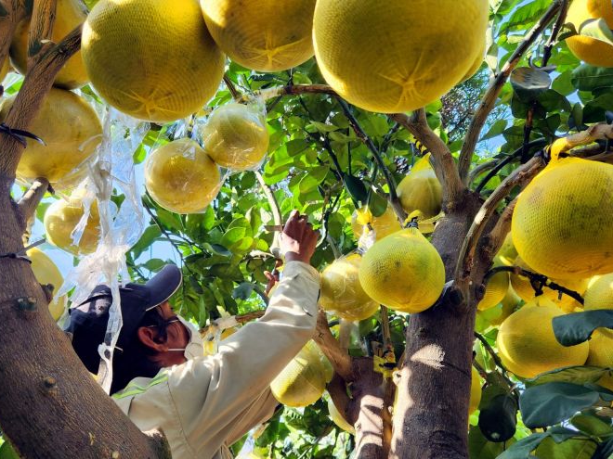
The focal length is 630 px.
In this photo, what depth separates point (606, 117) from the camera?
1.41m

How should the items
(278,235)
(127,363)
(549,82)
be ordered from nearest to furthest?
(549,82)
(127,363)
(278,235)

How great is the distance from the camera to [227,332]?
2.59 metres

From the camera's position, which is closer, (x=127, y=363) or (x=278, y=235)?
(x=127, y=363)

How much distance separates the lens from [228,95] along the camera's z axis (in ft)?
8.49

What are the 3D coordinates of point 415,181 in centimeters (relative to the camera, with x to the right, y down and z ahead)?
(36, -16, 211)

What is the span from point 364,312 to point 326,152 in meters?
0.68

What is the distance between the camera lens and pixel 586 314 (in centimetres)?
113

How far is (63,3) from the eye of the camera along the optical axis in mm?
1248

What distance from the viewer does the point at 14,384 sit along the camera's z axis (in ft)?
2.95

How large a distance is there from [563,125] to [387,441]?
116 cm

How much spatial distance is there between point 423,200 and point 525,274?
0.46 m

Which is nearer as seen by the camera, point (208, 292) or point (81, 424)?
point (81, 424)

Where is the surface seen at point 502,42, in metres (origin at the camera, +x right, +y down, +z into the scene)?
(0.76, -0.73, 2.48)

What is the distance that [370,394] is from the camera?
2242mm

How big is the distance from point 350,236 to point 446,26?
7.82 ft

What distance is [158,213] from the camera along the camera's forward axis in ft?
8.50

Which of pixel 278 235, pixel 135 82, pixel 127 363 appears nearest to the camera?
pixel 135 82

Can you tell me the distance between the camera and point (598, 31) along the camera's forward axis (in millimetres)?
1236

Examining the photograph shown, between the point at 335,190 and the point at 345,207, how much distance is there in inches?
21.9

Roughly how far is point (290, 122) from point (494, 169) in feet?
2.94

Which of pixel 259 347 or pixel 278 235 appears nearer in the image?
pixel 259 347

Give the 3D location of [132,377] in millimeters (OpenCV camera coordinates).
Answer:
(-536, 457, 1938)
